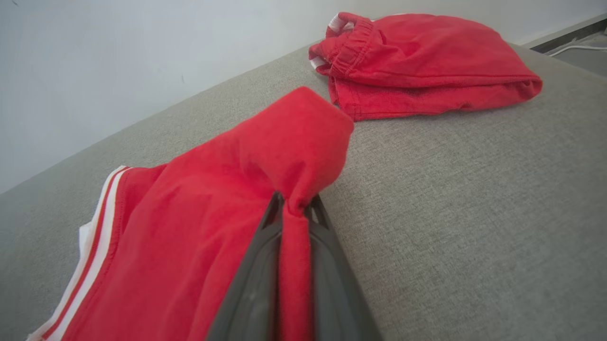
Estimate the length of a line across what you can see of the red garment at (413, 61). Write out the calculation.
Actual size ≈ 17.1 cm
Endpoints: (315, 69), (515, 53)
Size in pixels = √((515 - 315)² + (69 - 53)²) = 201 px
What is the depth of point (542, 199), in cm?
12.4
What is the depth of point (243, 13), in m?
0.454
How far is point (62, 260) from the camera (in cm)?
18.7
